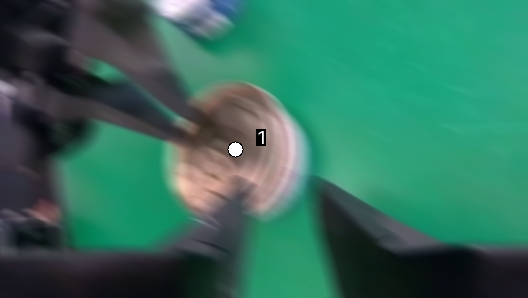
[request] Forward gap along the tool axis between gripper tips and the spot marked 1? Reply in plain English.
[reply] 5.7 centimetres ahead.
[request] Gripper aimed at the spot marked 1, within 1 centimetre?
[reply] No
